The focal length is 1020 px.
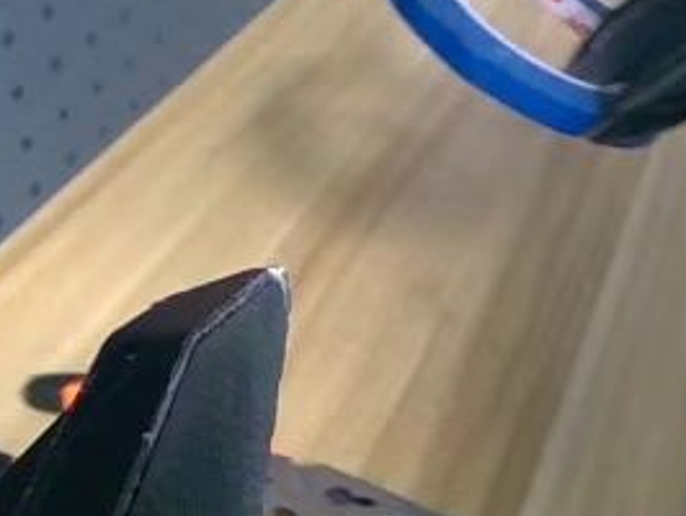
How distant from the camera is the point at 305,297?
0.416 meters

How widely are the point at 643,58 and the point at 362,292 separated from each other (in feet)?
0.482

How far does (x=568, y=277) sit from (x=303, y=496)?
0.164 meters

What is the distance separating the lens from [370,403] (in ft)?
1.242

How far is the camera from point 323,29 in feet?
1.884

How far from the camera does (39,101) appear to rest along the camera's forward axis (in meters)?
0.423

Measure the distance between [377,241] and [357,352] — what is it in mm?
65

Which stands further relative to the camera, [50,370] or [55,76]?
[55,76]

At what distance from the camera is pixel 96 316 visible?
1.322 ft

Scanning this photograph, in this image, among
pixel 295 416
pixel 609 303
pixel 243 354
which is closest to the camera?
pixel 243 354

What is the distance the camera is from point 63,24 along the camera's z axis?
419mm

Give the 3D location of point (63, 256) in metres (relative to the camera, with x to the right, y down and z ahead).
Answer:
(-0.111, -0.001, 0.426)

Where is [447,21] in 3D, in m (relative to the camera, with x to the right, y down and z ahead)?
(0.036, -0.080, 0.340)

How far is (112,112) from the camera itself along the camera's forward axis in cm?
47.6

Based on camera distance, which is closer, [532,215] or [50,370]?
[50,370]

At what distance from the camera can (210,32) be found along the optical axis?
536 millimetres

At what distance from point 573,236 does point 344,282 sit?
110 mm

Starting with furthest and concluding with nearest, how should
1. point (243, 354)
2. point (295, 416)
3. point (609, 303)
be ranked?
point (609, 303)
point (295, 416)
point (243, 354)

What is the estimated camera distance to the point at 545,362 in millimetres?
398

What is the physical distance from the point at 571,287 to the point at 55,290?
0.687 feet

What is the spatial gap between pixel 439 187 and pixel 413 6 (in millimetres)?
141

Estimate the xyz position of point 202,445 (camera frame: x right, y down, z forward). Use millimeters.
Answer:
(-11, 14, 81)
